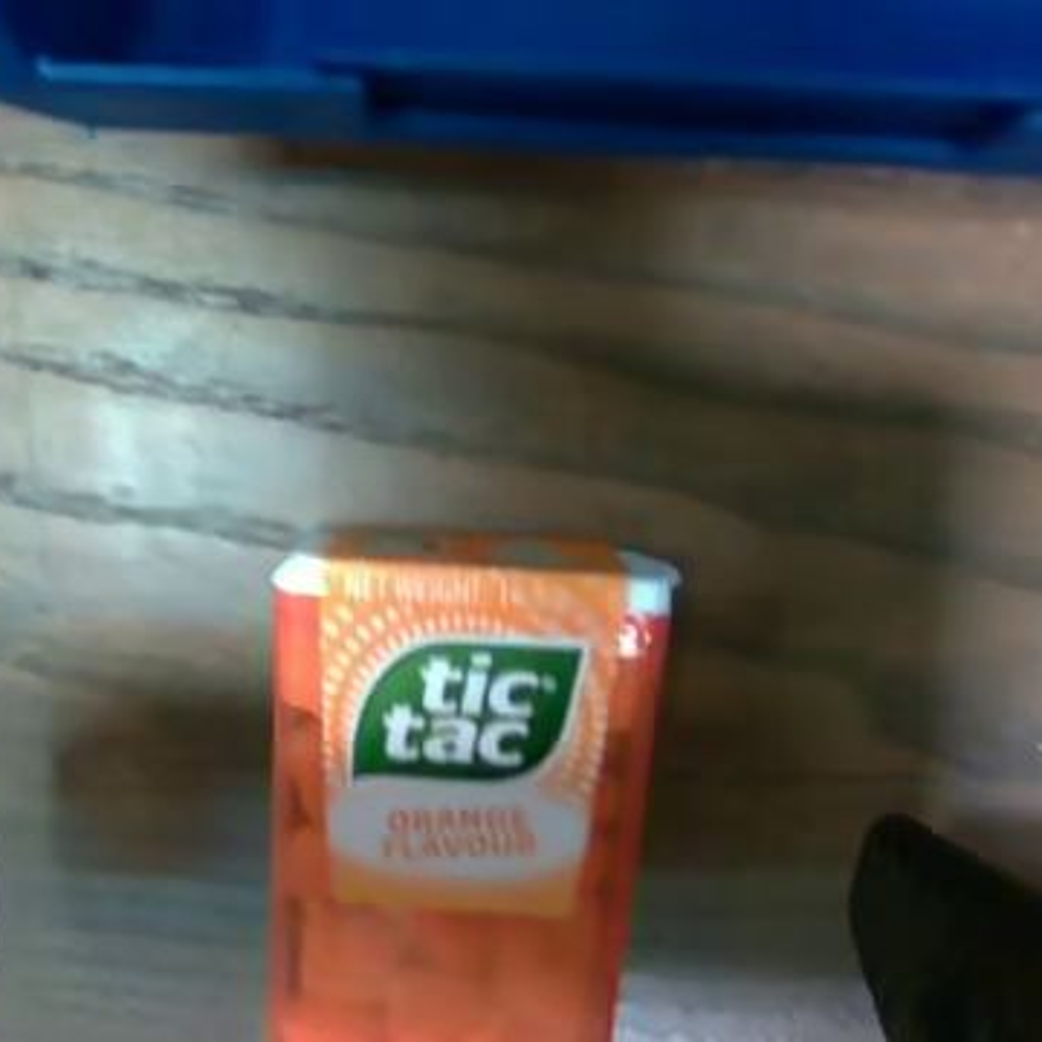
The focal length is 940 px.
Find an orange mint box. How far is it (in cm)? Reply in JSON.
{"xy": [470, 646], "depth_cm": 9.0}
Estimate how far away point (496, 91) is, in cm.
6.6
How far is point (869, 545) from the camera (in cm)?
10.2
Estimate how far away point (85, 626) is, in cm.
10.6
